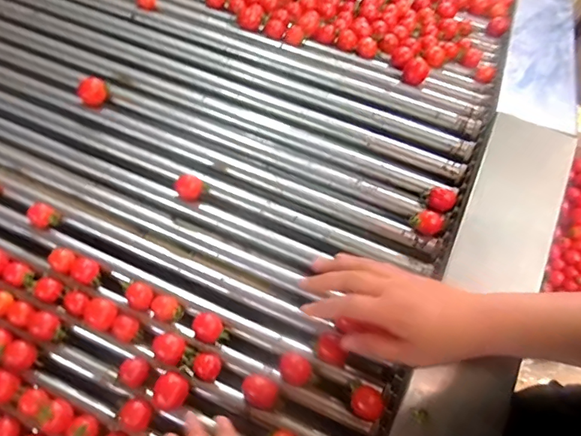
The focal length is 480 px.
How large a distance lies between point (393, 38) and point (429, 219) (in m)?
0.276

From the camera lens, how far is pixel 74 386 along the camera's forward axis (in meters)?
0.438

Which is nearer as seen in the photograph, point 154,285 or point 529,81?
point 154,285

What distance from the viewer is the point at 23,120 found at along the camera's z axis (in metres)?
0.557

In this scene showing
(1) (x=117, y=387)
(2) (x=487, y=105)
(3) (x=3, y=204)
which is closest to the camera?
(1) (x=117, y=387)

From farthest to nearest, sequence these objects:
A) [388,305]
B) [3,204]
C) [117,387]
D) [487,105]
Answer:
[487,105]
[3,204]
[117,387]
[388,305]

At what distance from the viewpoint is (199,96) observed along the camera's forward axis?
570 mm

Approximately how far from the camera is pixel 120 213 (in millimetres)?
512

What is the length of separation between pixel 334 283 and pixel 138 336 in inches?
7.81

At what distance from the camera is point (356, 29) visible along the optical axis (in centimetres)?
63.4

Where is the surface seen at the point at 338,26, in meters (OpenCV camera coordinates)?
(0.063, -0.252, 0.638)

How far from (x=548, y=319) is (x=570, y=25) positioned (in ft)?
1.674

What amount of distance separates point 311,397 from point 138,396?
6.33 inches

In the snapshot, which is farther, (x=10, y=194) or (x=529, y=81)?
(x=529, y=81)

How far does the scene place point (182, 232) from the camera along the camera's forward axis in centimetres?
50.6

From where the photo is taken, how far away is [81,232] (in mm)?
498

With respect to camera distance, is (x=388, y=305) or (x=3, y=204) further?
(x=3, y=204)

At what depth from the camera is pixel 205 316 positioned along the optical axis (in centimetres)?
44.7

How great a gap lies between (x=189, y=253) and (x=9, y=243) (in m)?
0.194

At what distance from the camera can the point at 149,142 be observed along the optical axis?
1.794 ft

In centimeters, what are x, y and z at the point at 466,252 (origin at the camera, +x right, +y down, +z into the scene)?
(30.9, 6.1, 85.2)

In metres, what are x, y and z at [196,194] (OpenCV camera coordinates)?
(-0.100, -0.025, 0.502)

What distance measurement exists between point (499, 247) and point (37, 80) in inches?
29.00
